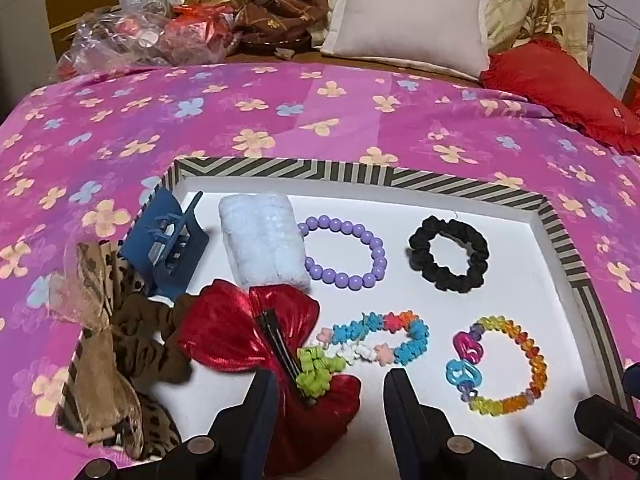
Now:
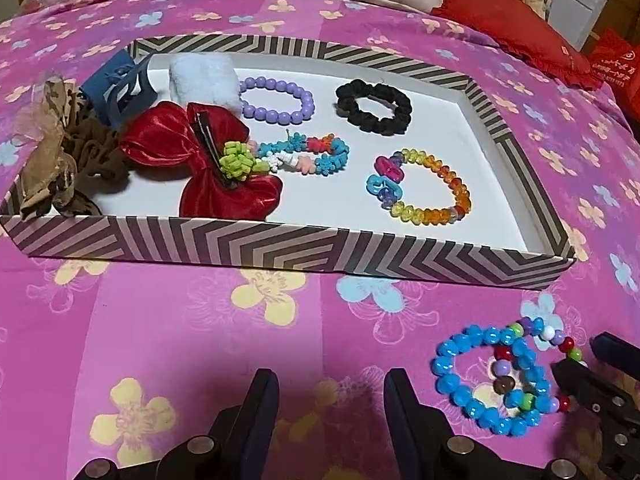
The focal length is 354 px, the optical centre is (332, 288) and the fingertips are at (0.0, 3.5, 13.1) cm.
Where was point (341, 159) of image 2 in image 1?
[421, 346]
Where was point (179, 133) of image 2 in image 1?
[244, 332]
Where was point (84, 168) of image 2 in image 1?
[141, 374]
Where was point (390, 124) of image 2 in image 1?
[468, 279]
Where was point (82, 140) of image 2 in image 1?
[133, 335]
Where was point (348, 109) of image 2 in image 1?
[422, 263]
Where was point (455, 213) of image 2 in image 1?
[531, 396]
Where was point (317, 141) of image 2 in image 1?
[394, 318]
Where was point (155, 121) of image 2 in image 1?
[215, 314]
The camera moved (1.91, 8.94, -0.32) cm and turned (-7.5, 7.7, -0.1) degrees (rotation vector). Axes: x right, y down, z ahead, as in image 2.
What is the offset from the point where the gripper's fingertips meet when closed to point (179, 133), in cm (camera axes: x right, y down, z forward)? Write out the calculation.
Same point in image 1: (244, 332)
Lens distortion: too large to triangulate
Depth by eye ~ 17.6 cm
Right of the camera ~ -8.8 cm
Down from the camera ~ -9.0 cm
From the fingertips = (right, down, depth) - fingertips = (-8.8, -9.0, 17.6) - (0.0, 3.5, 13.1) = (-8.8, -12.5, 4.5) cm
Between the fingers? no
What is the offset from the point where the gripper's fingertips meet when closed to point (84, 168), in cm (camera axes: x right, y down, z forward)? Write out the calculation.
Same point in image 1: (141, 374)
Lens distortion: too large to triangulate
Depth by eye ~ 15.1 cm
Right of the camera ~ -13.7 cm
Down from the camera ~ -6.6 cm
From the fingertips = (right, down, depth) - fingertips = (-13.7, -6.6, 15.1) - (0.0, 3.5, 13.1) = (-13.7, -10.1, 2.0) cm
Between the fingers? no
